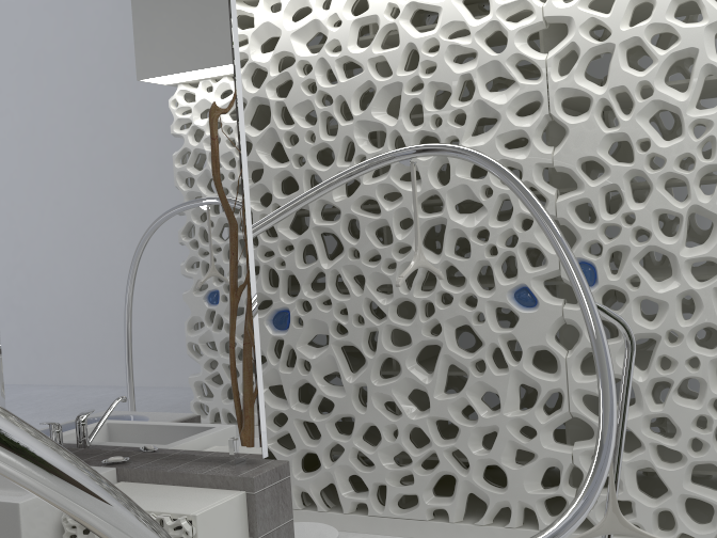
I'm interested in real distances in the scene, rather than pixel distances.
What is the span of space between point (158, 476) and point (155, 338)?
1.44 feet

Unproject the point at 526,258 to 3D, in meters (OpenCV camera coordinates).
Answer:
(0.87, -0.05, 4.86)

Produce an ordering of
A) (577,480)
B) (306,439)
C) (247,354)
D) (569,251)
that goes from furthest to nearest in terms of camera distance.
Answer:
(306,439), (577,480), (569,251), (247,354)

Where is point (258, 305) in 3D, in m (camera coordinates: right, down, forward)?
(-0.59, 0.22, 5.67)

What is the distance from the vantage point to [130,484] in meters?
2.99

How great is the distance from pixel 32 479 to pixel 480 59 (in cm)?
416

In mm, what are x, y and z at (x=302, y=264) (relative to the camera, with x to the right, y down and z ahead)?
(-324, -29, 5490)

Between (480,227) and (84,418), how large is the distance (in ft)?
7.91

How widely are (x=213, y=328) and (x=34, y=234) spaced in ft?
2.68

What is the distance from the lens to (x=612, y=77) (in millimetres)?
4542

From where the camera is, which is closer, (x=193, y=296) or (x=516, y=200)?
(x=193, y=296)

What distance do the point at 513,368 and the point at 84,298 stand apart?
95.7 inches

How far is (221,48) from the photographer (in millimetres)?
2895

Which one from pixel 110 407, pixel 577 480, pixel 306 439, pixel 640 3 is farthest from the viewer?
pixel 306 439

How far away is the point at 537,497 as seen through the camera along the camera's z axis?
4.87 metres

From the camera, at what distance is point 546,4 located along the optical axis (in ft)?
15.3

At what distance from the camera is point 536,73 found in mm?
5880

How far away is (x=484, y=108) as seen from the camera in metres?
4.89

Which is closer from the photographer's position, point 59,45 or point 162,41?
point 162,41

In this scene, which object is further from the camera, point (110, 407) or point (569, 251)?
point (569, 251)

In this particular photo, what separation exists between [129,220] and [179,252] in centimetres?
23

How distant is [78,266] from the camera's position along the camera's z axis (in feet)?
10.6

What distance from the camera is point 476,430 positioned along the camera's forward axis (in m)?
5.02
